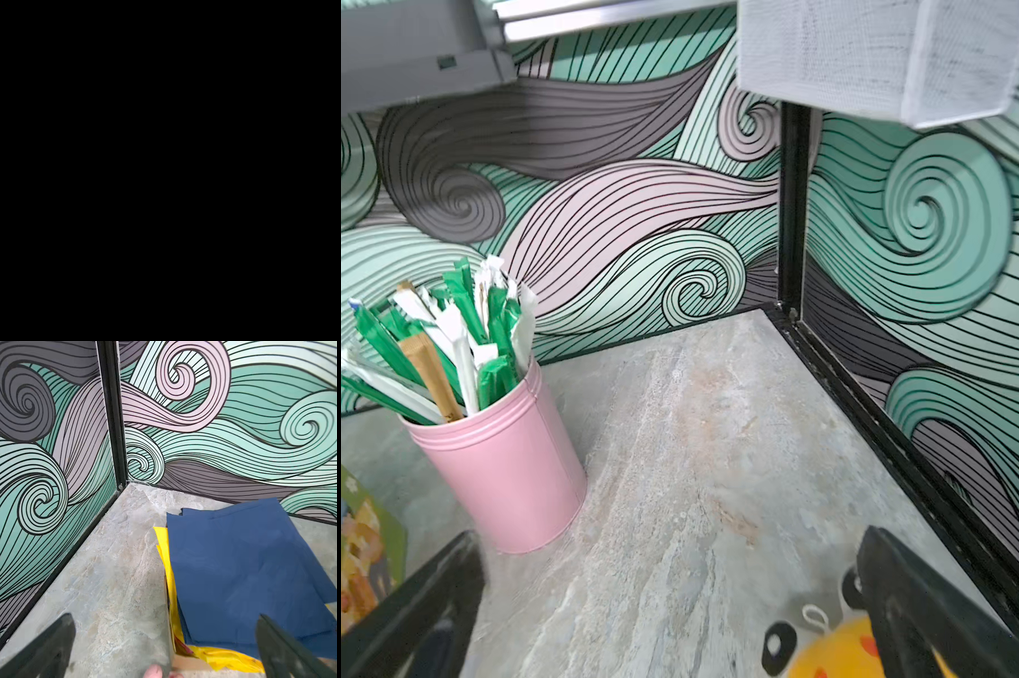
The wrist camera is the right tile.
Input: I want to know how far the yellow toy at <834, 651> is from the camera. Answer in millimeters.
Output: 208 mm
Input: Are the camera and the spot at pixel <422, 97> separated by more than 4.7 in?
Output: Yes
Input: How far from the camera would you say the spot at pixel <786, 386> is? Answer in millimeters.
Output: 457 mm
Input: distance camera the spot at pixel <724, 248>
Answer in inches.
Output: 23.1 in
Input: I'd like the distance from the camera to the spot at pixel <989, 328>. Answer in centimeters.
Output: 31.7 cm
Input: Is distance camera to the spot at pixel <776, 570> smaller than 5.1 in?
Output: No
